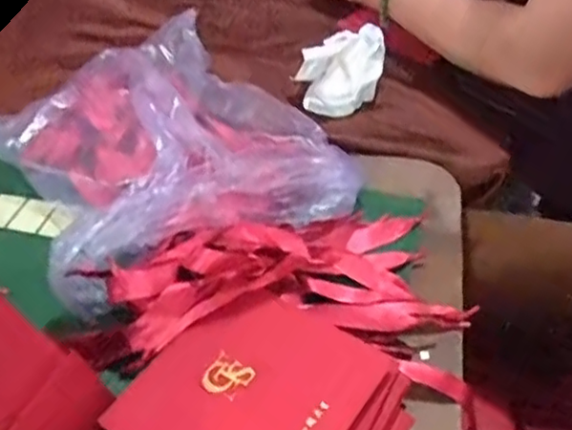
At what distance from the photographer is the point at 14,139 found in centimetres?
61.9

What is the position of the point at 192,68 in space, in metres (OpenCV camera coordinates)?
(-0.096, -0.151, 0.675)

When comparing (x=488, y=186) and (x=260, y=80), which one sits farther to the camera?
(x=260, y=80)

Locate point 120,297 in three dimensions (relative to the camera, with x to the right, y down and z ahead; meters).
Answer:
(-0.125, 0.063, 0.500)

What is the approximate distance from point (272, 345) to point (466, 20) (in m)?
0.408

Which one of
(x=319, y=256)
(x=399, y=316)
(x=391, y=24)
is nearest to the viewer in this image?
(x=399, y=316)

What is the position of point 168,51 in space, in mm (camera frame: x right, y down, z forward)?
(-129, -180, 721)

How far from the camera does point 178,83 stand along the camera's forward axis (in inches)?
26.69

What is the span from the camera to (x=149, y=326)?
48.6 cm

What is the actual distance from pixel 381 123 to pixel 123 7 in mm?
432

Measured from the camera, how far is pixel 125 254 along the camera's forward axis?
53.1cm

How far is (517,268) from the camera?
0.715 metres

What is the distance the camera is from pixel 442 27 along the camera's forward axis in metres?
0.699

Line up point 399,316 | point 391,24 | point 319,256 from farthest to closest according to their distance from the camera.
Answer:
point 391,24 → point 319,256 → point 399,316

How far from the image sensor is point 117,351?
1.586ft

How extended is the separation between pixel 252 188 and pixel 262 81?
234mm

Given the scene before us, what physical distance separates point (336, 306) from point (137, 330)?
150mm

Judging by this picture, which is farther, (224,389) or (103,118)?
(103,118)

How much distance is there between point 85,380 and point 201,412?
0.078 meters

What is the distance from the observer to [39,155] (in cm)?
62.3

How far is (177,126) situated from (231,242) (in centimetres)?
11.1

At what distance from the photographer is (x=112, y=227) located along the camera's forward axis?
490 millimetres

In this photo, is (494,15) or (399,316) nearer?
(399,316)
